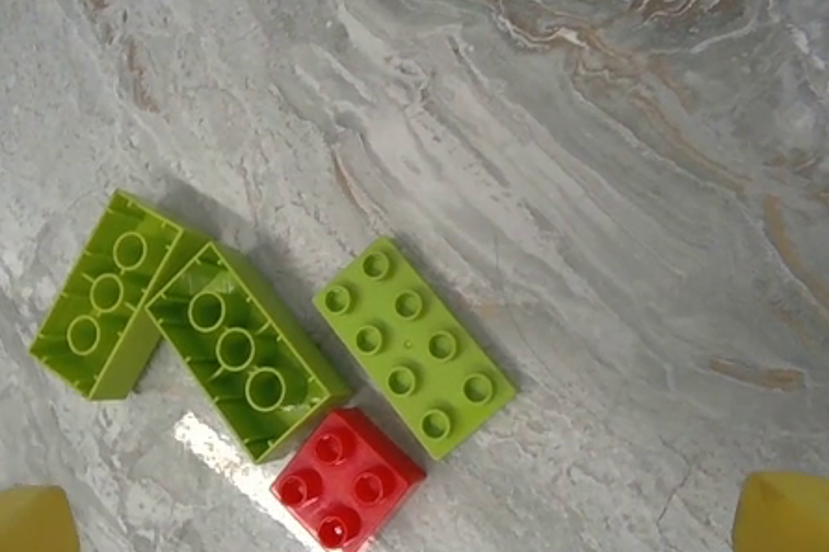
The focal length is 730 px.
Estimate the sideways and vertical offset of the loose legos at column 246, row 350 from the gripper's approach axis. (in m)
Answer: 0.049 m to the left; 0.059 m down
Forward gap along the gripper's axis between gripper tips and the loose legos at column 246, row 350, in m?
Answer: 0.125 m
